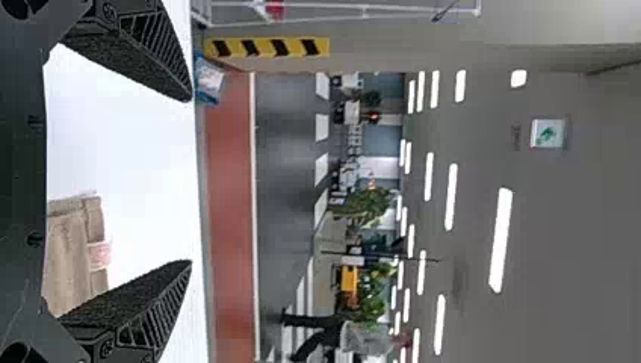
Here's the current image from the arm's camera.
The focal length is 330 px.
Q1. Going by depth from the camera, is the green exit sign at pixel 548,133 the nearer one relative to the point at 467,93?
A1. yes

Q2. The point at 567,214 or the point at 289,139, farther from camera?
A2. the point at 289,139

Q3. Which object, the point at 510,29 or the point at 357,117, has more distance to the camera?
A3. the point at 357,117

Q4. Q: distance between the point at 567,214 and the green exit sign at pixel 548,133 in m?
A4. 0.67 m

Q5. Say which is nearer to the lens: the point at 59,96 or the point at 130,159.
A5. the point at 59,96

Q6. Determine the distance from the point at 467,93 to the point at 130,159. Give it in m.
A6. 6.10 m

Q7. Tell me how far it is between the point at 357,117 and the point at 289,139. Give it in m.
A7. 6.55 m

